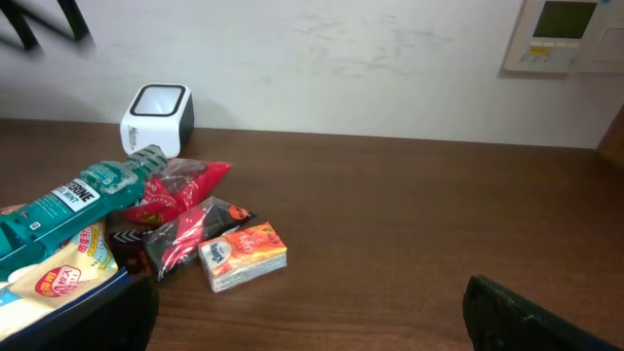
1. From the fingertips, how far forward (along the gripper axis) is the red snack packet near 178,186 in centimetres? Return JSON.
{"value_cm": 26.2}
2. Which way is the red snack packet near 178,186, left or right of the gripper jaws? Return JSON.
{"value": "left"}
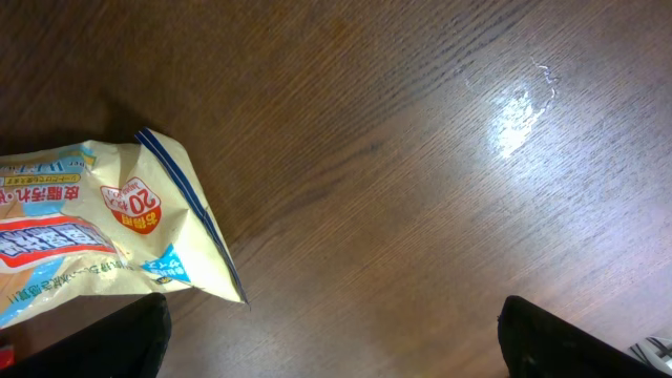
3. From the fingertips, how far forward (along the gripper axis) is the yellow snack bag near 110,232 in centimetres? Return JSON.
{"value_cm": 9.1}
4. Which way is the yellow snack bag, left or right of the gripper jaws? Return JSON.
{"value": "left"}
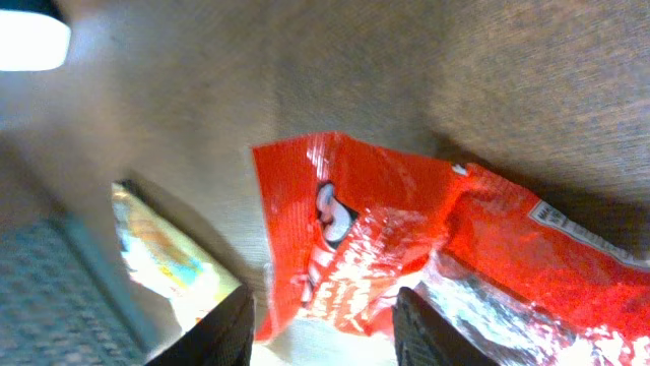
5. From the fingertips, how far forward (along the gripper axis) is the red snack packet in centimetres? Return JSON.
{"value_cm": 2.0}
6. Which way is the red snack packet, left or right of the gripper jaws? Return JSON.
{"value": "right"}
